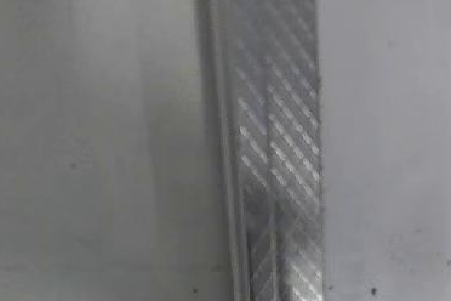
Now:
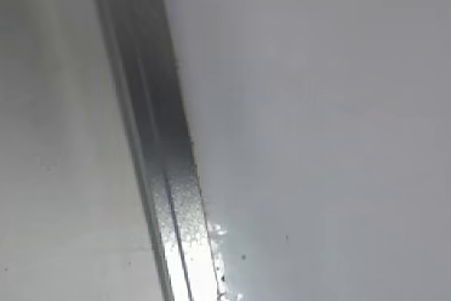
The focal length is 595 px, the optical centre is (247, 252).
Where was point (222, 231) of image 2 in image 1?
moved
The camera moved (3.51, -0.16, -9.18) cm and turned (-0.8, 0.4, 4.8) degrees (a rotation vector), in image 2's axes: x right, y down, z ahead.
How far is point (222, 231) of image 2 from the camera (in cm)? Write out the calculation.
Match in image 1: it moved, so can't triangulate
Depth ~ 22.0 cm
